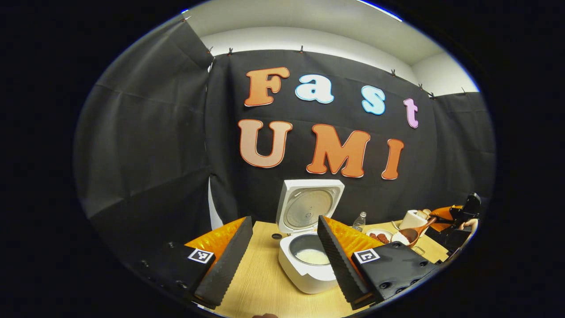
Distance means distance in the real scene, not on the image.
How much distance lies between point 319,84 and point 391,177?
2.700 ft

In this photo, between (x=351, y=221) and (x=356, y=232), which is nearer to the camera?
(x=356, y=232)

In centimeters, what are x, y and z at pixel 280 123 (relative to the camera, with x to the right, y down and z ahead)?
(-0.9, -22.8, 76.9)

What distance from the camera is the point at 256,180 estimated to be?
2.760 ft

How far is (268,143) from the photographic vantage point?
79.7 cm

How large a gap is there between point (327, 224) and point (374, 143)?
824mm

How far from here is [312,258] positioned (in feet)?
1.324

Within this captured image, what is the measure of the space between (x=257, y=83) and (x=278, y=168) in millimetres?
612

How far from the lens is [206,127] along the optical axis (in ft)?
2.635

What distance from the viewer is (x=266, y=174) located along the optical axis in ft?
2.721

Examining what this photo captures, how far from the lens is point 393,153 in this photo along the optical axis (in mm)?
724

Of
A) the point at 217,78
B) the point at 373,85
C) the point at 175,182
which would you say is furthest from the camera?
the point at 217,78

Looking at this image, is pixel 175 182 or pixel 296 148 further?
pixel 296 148

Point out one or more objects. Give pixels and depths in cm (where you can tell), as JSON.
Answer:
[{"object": "toaster", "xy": [414, 218]}, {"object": "plate", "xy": [373, 230], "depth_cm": 63.0}, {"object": "rice cooker", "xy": [308, 265], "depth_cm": 30.5}, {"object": "wooden table", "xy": [260, 283]}]

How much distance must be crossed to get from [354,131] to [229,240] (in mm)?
833

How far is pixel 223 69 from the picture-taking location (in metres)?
0.757

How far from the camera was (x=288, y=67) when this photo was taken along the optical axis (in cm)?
73.1

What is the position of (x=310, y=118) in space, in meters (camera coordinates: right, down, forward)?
(0.155, -0.259, 0.753)
